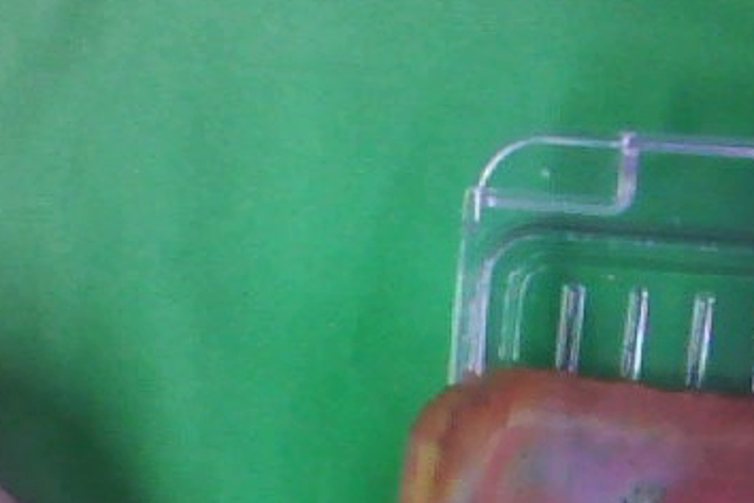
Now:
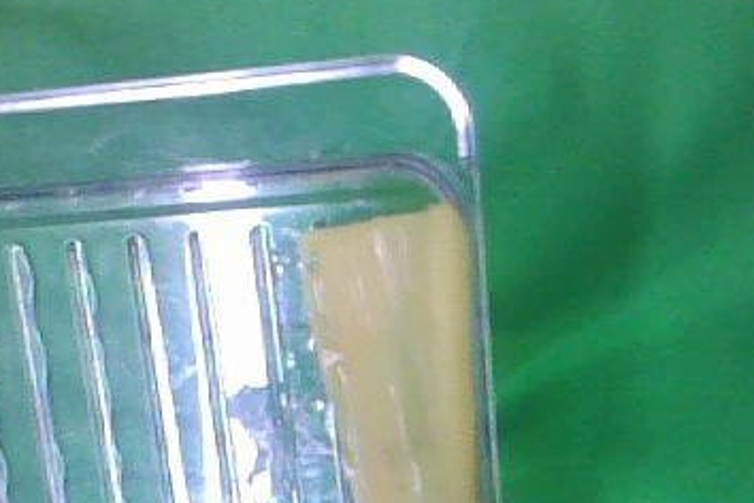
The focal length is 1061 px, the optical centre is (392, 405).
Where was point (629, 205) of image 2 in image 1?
out of view
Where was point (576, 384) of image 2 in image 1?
out of view
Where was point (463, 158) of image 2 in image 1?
out of view
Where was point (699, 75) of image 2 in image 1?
out of view
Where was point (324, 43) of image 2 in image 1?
out of view
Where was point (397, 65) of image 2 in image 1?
out of view
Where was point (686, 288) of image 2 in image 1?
out of view
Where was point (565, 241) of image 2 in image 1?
out of view
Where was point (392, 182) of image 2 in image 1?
out of view
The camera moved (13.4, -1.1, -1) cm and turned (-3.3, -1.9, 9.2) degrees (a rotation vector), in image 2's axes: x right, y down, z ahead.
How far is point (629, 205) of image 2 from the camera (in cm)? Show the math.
Match in image 1: out of view, so can't triangulate
Depth by eye: about 17.6 cm
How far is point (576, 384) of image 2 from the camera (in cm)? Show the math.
Match in image 1: out of view, so can't triangulate
Depth by eye: about 18.4 cm
